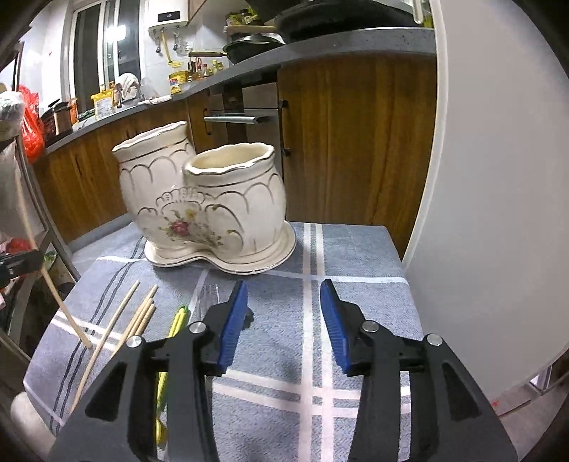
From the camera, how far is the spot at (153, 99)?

99.8cm

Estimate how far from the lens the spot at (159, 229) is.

19.0cm

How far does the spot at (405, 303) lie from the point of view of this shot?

18.1cm

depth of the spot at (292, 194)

62.2cm

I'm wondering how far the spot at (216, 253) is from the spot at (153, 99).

137.8cm

